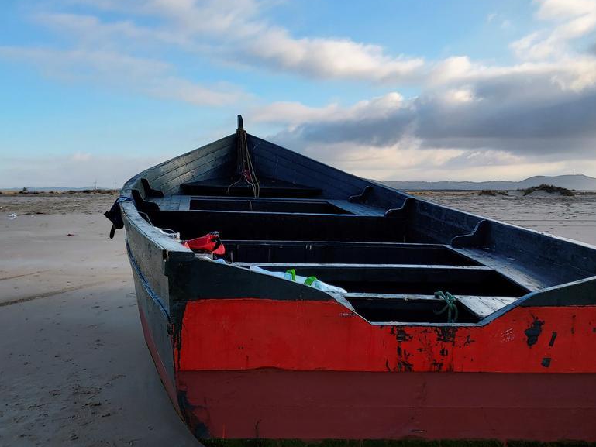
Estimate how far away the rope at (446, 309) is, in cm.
223.4
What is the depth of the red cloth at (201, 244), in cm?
266.4
